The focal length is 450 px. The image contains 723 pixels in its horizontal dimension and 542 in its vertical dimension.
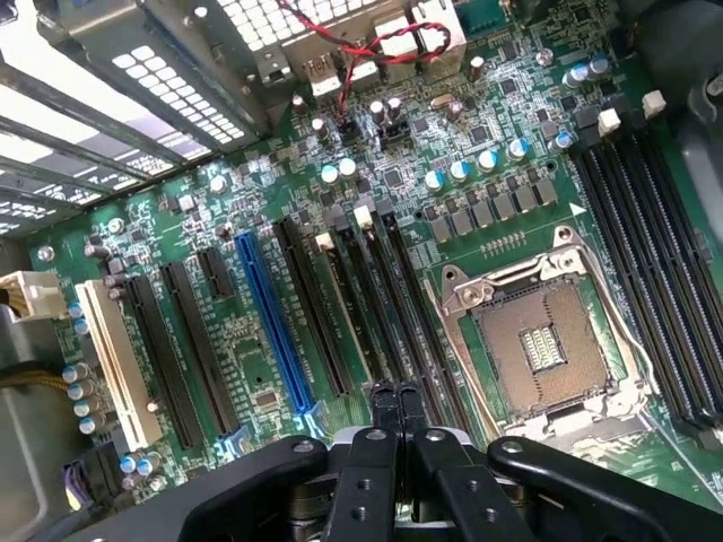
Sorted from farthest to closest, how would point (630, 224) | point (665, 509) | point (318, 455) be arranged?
point (630, 224)
point (318, 455)
point (665, 509)

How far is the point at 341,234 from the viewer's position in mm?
208

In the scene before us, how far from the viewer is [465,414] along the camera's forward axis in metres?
0.207

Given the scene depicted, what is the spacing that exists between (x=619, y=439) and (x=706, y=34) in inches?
6.85

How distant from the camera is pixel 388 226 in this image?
0.206 meters

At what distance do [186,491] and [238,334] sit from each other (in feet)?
0.469

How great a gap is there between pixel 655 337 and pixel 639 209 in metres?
0.059

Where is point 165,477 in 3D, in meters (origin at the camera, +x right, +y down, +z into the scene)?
(-0.100, 0.103, 0.226)

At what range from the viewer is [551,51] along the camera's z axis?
208 mm

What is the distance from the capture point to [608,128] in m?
0.190

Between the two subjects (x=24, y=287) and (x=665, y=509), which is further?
(x=24, y=287)

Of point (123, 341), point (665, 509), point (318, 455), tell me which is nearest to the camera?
point (665, 509)

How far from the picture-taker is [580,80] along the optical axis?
201 mm

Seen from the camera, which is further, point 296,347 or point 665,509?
point 296,347

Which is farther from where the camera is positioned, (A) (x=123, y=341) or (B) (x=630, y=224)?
(A) (x=123, y=341)

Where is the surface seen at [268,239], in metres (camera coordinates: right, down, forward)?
(-0.046, -0.018, 0.223)

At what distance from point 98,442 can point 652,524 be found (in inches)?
9.65

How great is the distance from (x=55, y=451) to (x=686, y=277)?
30.8cm

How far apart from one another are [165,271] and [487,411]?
16.6 centimetres

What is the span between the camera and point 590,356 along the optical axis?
0.206 meters

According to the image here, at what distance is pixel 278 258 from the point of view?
22.2 cm

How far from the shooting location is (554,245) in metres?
0.208

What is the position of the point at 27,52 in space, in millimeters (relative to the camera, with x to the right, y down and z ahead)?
(-92, -62, 121)
